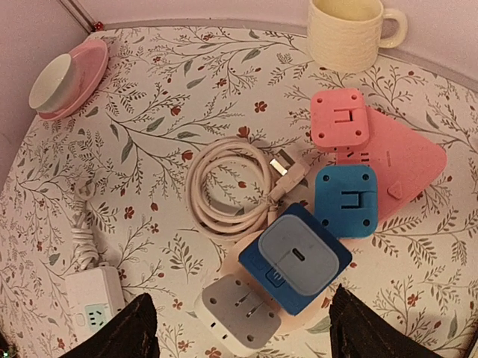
(1) Splitting the picture with one vertical line so the white adaptor located at <239, 317> and the pink adaptor located at <340, 120> land on different sides, which side gets the pink adaptor located at <340, 120>: right or left?
Options: left | right
Solution: right
(2) Is a left pan the correct fix for the pink adaptor located at <340, 120> being off-centre?
Options: no | yes
Solution: no
(3) Which side of the gripper, from the camera's view, would an incorrect description put the plug located at <292, 176> on, right or left?
Options: right | left
Solution: left
(4) Does moving the blue adaptor located at <345, 200> rightward, as the camera sees it, eat into the gap between it and the white adaptor located at <239, 317>?
Options: no | yes
Solution: no
(5) Which side of the photo, bottom or top, should a crop start from so that the plug located at <292, 176> disappears before the white adaptor located at <239, 317>?
Options: top | bottom
Solution: top
